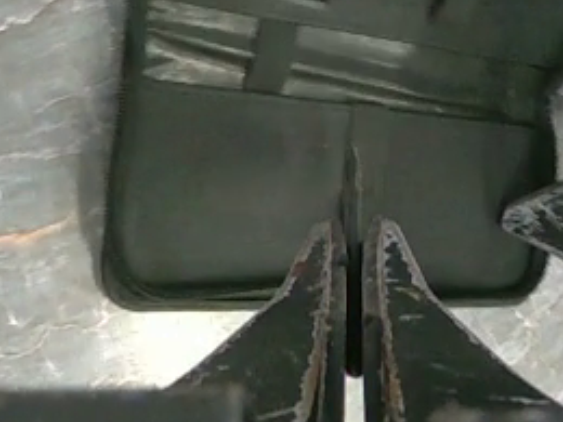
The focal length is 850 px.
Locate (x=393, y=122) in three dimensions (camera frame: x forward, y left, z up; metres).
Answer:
(0.379, -0.051, 0.040)

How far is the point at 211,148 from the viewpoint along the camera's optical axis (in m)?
0.34

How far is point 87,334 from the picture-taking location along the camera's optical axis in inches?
13.28

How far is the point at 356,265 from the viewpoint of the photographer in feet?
0.40

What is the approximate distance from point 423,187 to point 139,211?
133mm

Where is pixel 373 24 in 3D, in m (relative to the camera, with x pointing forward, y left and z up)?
(0.362, -0.040, 0.081)

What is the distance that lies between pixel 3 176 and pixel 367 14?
0.522ft

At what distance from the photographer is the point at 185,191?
0.34 meters

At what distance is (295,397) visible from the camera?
3.05 inches

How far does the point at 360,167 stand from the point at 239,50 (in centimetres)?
7.7

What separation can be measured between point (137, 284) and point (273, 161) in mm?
73

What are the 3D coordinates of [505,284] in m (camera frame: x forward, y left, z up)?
(0.414, -0.111, -0.036)

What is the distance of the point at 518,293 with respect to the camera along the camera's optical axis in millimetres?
415

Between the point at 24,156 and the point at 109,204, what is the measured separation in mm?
35

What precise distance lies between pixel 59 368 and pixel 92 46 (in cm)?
12.2

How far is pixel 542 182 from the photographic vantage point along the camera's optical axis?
1.371ft

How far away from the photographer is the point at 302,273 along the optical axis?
11.6 cm

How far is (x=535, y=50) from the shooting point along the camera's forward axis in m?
0.40
